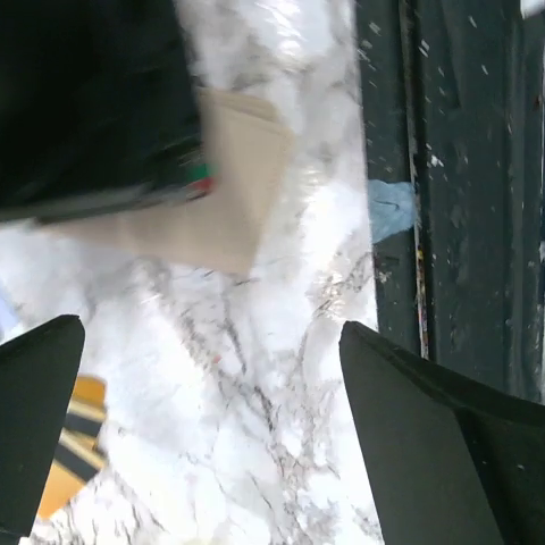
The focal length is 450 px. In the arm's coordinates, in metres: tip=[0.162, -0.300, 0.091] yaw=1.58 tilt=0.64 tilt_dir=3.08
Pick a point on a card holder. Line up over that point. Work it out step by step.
Card holder: at (228, 193)
Going straight down, the gripper lands at: (204, 277)
Offset right in the image ≈ 0.012 m
Offset up in the image ≈ 0.043 m
Image right, in the arm's axes = (cos(yaw), sin(yaw)) = (cos(1.58), sin(1.58)) = (-0.009, 1.000)
Image up, in the arm's axes = (-sin(yaw), cos(yaw)) = (-1.000, -0.009)
Move = offset right × image right + offset up × image up = 0.012 × (-0.009, 1.000) + 0.043 × (-1.000, -0.009) = (-0.043, 0.012) m
New position = tip + move = (0.162, -0.300) + (-0.043, 0.012) = (0.119, -0.288) m
Distance to move = √((-0.043)² + 0.012²) = 0.045 m
Already lined up (within 0.02 m)? 0.045 ≥ 0.02, so no
